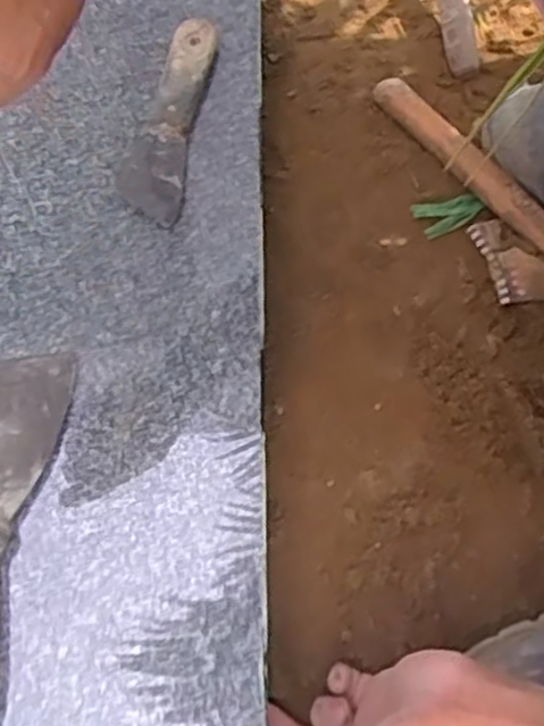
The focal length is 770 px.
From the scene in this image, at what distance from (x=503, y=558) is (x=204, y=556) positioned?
0.201m

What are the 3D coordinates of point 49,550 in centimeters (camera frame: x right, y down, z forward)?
(-11.8, 9.6, 44.1)

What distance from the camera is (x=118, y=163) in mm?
521

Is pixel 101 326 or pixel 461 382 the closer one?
pixel 101 326

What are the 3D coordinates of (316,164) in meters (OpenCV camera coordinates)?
(0.038, -0.171, 0.642)

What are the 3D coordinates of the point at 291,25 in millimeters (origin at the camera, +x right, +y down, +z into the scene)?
(18, -326, 701)

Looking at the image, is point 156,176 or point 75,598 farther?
point 156,176

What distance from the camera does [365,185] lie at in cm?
63.6

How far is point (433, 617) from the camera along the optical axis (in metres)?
0.507

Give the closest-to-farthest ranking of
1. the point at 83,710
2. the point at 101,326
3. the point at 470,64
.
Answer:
the point at 83,710 → the point at 101,326 → the point at 470,64

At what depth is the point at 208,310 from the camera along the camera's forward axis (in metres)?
0.489

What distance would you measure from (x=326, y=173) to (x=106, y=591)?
37.0 cm

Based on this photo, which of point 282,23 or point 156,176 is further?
point 282,23

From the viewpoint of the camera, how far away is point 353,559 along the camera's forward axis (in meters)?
0.531

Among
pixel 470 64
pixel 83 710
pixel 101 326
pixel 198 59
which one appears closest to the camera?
pixel 83 710

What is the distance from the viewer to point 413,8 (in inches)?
28.28

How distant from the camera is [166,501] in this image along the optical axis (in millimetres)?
451

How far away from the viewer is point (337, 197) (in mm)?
631

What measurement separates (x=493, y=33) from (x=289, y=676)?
0.581 metres

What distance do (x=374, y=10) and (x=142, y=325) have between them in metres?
0.437

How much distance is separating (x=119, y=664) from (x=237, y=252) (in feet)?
0.790

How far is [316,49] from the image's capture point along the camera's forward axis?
0.695m

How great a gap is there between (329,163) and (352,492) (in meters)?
0.275
